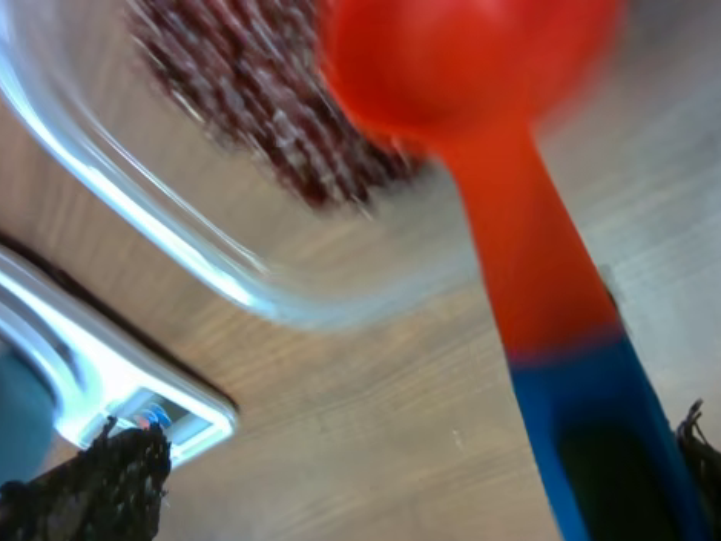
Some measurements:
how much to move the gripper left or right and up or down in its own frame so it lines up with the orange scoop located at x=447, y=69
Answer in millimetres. Move 8 mm right and 66 mm up.
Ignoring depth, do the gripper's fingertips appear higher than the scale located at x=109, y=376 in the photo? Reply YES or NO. NO.
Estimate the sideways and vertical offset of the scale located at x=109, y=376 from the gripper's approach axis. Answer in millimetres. It's 182 mm left and 106 mm down in the gripper's frame.
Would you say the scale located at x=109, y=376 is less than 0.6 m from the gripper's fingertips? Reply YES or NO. YES
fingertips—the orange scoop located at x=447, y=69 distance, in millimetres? Around 88 mm, I'd say.
